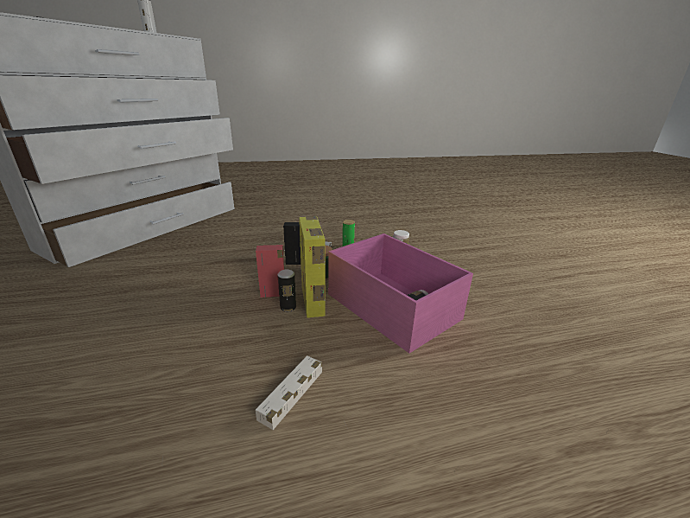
I need to know which is nearer the camera, the spot at pixel (500,323) or the can at pixel (348,232).
=> the spot at pixel (500,323)
I need to know which is nearer the camera, the spot at pixel (212,339) or the spot at pixel (53,124).
=> the spot at pixel (212,339)
depth from camera for the spot at pixel (307,221)
Roughly is fine.
=> approximately 1.1 m
does the camera sit more than 0.6 m from the box at pixel (269,268)
(yes/no)
=> yes
Estimate the camera's range to the spot at pixel (395,246). Roughly is fine.
=> approximately 1.3 m
